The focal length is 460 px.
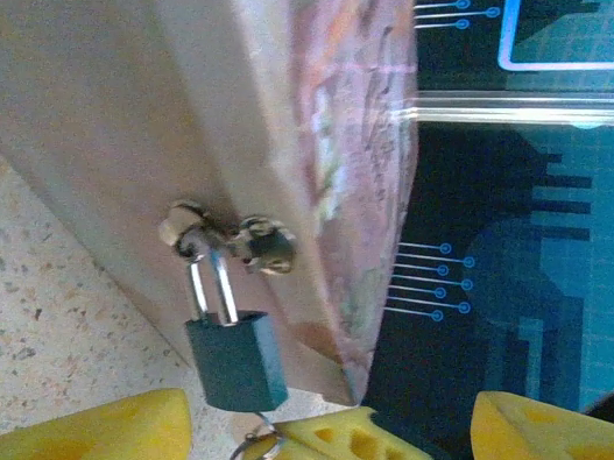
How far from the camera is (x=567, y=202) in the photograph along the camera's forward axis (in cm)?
69.6

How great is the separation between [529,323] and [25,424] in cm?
66.9

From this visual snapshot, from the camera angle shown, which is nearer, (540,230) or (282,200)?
(282,200)

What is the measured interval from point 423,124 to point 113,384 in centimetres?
74.5

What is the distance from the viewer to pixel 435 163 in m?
0.785

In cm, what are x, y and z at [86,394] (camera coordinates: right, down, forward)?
(-7.8, 5.9, 16.1)

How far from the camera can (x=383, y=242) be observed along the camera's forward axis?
0.209 m

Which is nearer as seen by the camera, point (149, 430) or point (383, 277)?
point (149, 430)

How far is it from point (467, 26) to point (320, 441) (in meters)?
0.659

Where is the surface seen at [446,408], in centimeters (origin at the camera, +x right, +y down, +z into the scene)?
(20.7, 26.3, 65.1)

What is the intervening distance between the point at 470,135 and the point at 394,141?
2.074ft

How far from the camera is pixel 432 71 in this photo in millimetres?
740

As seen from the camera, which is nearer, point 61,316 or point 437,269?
point 61,316

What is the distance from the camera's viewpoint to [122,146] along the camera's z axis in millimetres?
103

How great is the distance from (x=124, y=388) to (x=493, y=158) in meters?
0.717

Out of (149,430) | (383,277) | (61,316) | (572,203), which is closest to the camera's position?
(149,430)

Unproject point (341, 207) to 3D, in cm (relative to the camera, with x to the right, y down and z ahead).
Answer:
(1.1, -0.7, 13.9)

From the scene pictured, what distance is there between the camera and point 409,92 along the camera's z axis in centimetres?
23.6

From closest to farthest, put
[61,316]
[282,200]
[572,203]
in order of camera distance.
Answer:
[282,200]
[61,316]
[572,203]

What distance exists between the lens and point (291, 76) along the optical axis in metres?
0.096

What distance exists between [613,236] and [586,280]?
0.258 ft

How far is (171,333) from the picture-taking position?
0.190 m

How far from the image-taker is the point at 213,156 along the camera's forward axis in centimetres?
9.4
